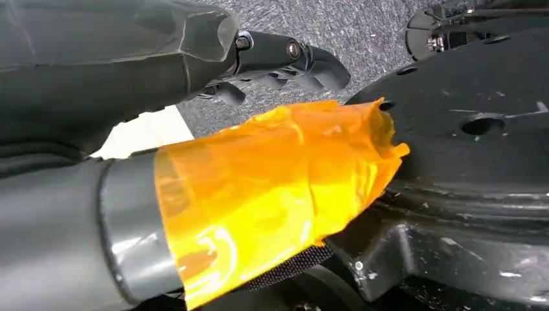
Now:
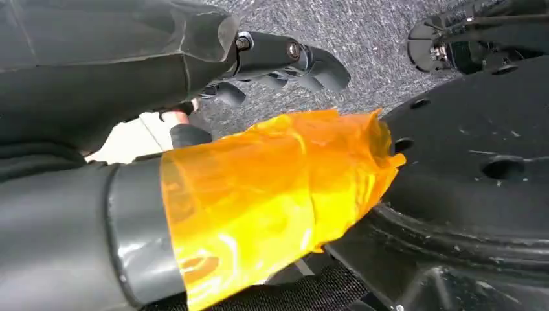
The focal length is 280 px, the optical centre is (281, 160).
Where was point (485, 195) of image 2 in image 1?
[461, 150]
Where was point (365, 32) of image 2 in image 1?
[364, 17]
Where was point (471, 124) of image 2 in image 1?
[456, 87]
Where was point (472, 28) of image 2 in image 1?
[471, 20]
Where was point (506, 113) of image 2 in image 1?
[494, 75]
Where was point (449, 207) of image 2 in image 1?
[422, 162]
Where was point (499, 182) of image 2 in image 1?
[477, 137]
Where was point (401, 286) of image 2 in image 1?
[363, 243]
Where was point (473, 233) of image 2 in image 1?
[444, 188]
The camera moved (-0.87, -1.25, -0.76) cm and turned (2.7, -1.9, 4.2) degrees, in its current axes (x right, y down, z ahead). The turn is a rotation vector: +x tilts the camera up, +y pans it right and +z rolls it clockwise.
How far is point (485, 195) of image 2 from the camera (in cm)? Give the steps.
Match in image 1: (461, 150)
Lens distortion: small
Corrected for the turn = (461, 150) rotated by (-2.7, 1.9, -4.2) degrees = (473, 149)
Shift in y = 149 − 195 = -46 px
Pixels from centre = 149 − 160 = -11 px
Depth = (focal length × move down − pixels from centre × move ahead) ÷ shift = (280 × (-1.25) − (-11) × (-0.76)) ÷ (-46) = (-350 − 8.36) ÷ (-46) = -358.36 ÷ (-46) = 7.8 cm
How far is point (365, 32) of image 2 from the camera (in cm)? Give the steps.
Match in image 1: (364, 17)
Lens distortion: small
Corrected for the turn = (364, 17) rotated by (-2.7, 1.9, -4.2) degrees = (362, 26)
Shift in y = 26 − 32 = -6 px, too small to triangulate
Depth ≈ 74.9 cm
